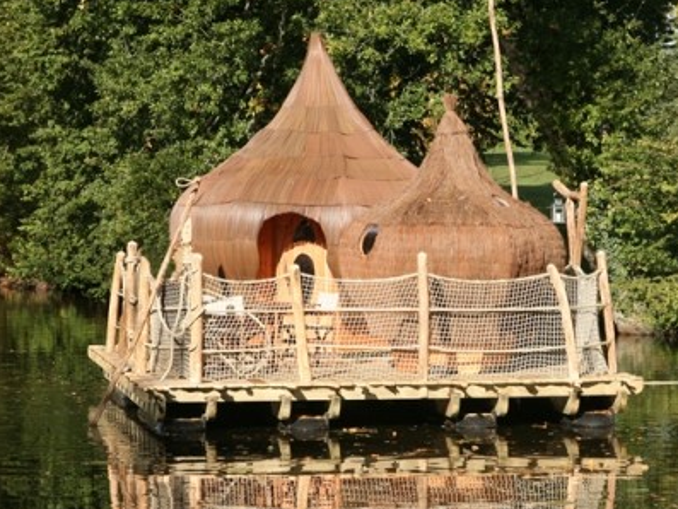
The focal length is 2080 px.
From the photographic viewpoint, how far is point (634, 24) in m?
43.3

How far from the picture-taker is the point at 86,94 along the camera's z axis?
50755 millimetres

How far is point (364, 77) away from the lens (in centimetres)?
3964

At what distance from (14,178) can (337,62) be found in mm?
20082

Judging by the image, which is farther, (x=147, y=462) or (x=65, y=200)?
(x=65, y=200)

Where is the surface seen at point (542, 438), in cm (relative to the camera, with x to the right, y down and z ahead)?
(250, 226, 2544)

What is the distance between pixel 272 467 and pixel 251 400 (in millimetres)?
2381

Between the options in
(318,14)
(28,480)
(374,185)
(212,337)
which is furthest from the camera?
(318,14)

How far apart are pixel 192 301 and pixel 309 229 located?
764cm

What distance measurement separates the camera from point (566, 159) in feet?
138

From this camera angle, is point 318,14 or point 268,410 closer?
point 268,410

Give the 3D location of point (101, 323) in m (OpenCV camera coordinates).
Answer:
(-5.31, 1.55, 46.72)

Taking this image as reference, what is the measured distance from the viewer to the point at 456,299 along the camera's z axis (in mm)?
26582

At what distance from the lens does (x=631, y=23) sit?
43743 mm

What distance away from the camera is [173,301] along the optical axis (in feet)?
101

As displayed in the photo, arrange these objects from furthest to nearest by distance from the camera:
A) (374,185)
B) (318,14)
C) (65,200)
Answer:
(65,200) > (318,14) > (374,185)

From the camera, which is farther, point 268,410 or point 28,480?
point 268,410

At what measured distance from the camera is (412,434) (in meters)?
25.7

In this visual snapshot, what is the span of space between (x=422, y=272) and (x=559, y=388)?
223cm

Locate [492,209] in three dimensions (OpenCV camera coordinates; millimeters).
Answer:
(2068, -610, 27918)

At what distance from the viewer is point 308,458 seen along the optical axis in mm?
23373

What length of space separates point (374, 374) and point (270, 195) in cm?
671

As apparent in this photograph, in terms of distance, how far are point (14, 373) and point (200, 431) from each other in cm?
917
